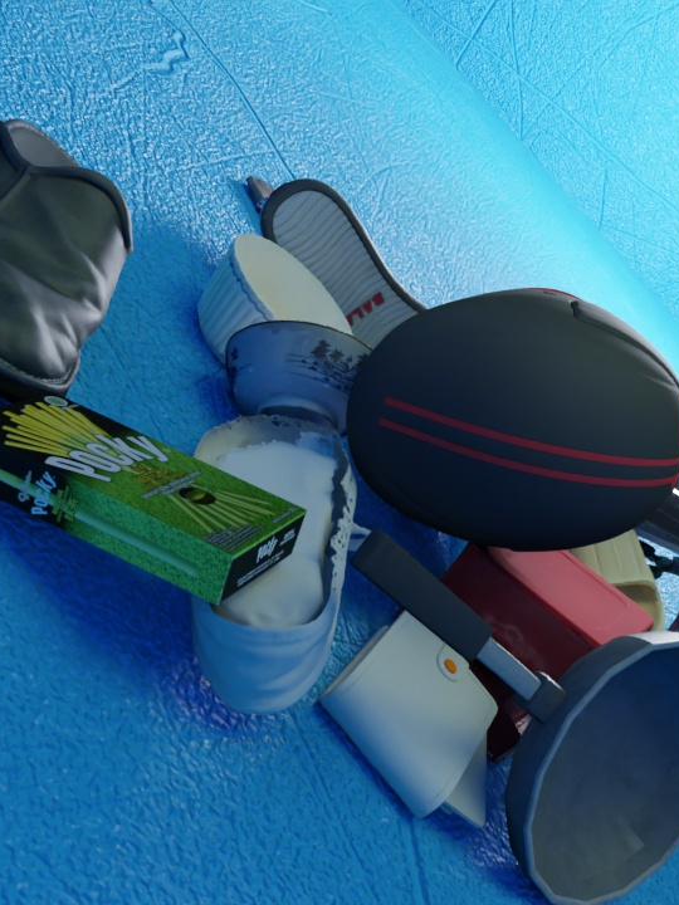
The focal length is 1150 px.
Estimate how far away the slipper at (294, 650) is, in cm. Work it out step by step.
Edge pixels: (273, 415), (266, 715)
Physical span parallel to the image plane ≈ 16.7 cm
Apparent span = √((273 - 266)² + (715 - 415)²) = 300 px
Depth = focal length · physical span / apparent span = 1150 · 16.7 / 300 = 64.0 cm
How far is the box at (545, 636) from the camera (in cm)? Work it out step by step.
Edge pixels: (464, 546), (515, 745)
Physical span parallel to the image plane ≈ 14.2 cm
Apparent span = √((515 - 464)² + (745 - 546)²) = 205 px
Depth = focal length · physical span / apparent span = 1150 · 14.2 / 205 = 79.7 cm
